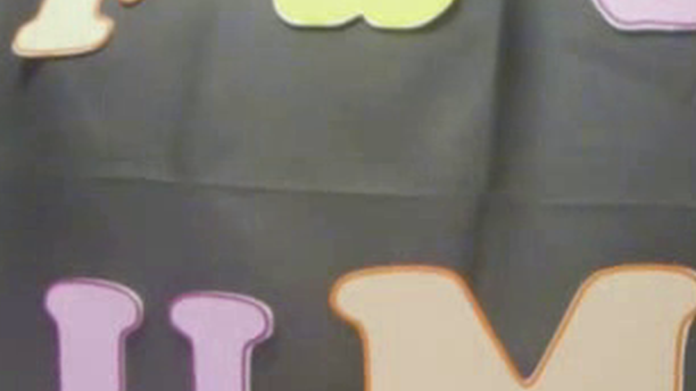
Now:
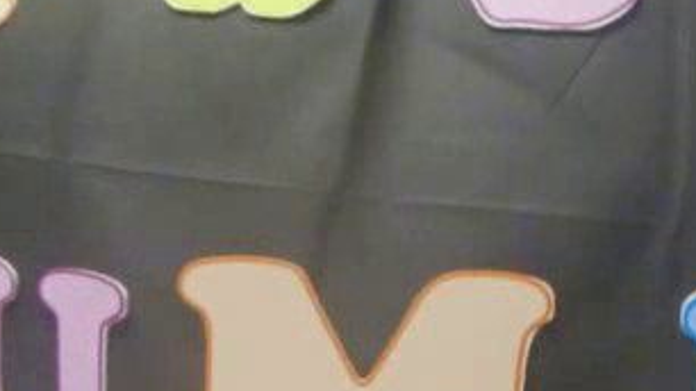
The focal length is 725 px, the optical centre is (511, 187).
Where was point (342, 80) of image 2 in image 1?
[476, 88]
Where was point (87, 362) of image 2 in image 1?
[228, 386]
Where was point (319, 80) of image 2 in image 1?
[452, 89]
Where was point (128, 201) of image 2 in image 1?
[263, 219]
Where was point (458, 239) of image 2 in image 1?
[608, 237]
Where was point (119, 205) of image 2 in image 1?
[253, 224]
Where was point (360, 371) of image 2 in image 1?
[523, 373]
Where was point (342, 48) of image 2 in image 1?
[472, 56]
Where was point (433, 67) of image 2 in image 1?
[563, 71]
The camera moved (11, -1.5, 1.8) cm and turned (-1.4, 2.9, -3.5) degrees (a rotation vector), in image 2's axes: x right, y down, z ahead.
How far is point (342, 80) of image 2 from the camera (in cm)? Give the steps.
Match in image 1: (476, 88)
Lens distortion: too large to triangulate
Depth ≈ 72.7 cm
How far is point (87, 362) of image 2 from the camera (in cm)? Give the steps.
Match in image 1: (228, 386)
Lens distortion: too large to triangulate
Depth ≈ 65.1 cm
